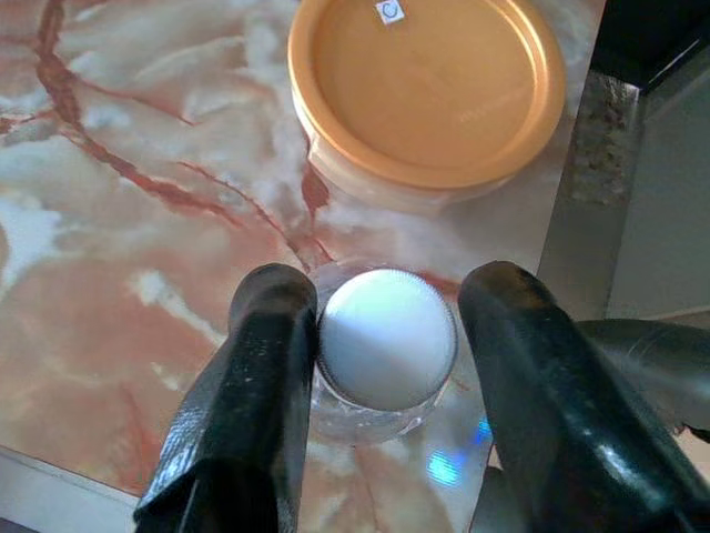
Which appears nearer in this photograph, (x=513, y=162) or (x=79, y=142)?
(x=513, y=162)

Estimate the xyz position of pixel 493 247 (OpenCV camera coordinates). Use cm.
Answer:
(7.2, -1.0, 24.2)

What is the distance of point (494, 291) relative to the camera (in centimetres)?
8.8

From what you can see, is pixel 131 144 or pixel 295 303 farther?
pixel 131 144

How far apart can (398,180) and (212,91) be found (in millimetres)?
132

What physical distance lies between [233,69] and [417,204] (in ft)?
0.431

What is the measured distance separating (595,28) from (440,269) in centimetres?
20.7

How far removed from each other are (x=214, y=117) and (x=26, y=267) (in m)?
0.120

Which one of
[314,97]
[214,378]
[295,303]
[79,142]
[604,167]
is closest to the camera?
[214,378]

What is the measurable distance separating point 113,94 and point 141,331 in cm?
13.3

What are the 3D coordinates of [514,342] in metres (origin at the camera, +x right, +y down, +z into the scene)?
(0.025, 0.013, 0.073)

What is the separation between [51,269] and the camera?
21.7 centimetres

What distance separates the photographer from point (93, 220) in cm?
22.5

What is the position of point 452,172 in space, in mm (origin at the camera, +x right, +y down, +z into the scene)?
(39, -39, 189)

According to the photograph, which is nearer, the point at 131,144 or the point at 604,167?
the point at 131,144

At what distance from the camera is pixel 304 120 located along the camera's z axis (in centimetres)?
19.6

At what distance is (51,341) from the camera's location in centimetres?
20.8

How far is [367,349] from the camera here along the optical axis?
0.290 feet

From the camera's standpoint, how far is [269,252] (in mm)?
229

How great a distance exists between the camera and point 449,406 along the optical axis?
216 mm

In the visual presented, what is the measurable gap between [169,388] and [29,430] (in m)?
0.061

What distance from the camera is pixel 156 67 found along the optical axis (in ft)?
0.828

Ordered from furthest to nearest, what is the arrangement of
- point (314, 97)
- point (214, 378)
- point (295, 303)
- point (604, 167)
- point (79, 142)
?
point (604, 167), point (79, 142), point (314, 97), point (295, 303), point (214, 378)
